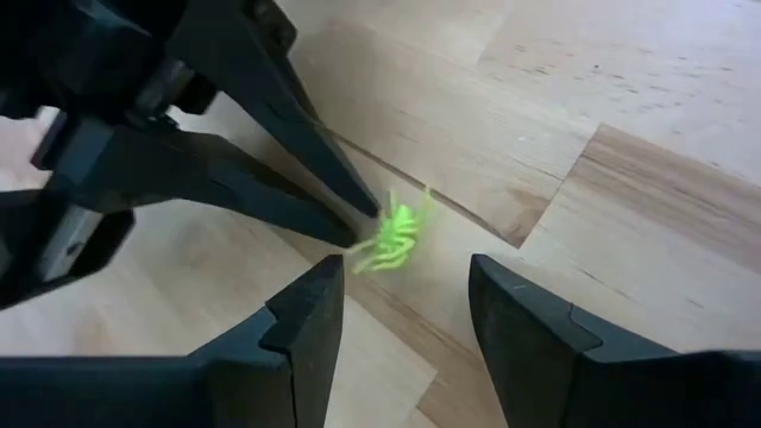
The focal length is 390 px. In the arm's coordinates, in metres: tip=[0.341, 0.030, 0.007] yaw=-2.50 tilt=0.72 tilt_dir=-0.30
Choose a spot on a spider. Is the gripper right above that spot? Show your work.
Spider: pixel (398, 232)
Spot straight below the gripper: (435, 280)
Gap right in the image ≈ -0.012 m
Gap up in the image ≈ 0.016 m
Image right, in the arm's axes = (cos(yaw), sin(yaw)) = (cos(-2.50), sin(-2.50)) = (-0.801, -0.598)
Image up, in the arm's axes = (-sin(yaw), cos(yaw)) = (0.598, -0.801)
Move = gap right × image right + gap up × image up = -0.012 × (-0.801, -0.598) + 0.016 × (0.598, -0.801) = (0.019, -0.006) m
Target = tip + move = (0.341, 0.030) + (0.019, -0.006) = (0.360, 0.024) m
Distance to move = √(0.019² + (-0.006)²) = 0.01992 m
Lined up (within 0.02 m)? 0.01992 < 0.02, so yes
